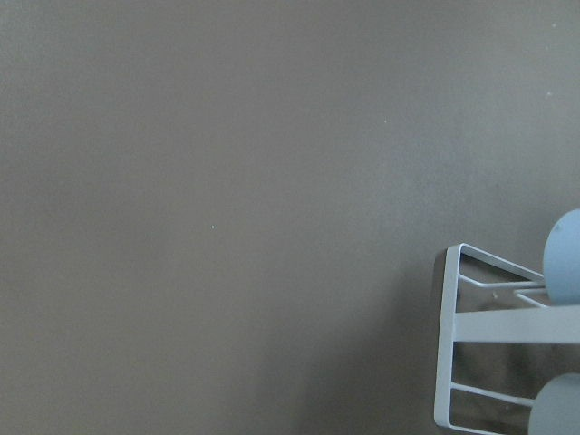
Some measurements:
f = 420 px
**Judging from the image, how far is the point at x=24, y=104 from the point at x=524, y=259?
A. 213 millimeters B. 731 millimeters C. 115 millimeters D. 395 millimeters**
D

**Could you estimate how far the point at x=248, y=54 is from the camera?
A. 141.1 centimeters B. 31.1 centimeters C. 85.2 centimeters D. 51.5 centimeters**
B

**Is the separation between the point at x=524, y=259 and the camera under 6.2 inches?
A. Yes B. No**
B

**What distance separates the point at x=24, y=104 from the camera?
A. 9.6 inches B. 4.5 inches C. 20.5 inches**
A

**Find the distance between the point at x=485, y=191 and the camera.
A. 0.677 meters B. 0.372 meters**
B

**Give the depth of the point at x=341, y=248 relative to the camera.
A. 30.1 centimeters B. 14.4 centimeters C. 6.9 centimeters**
A

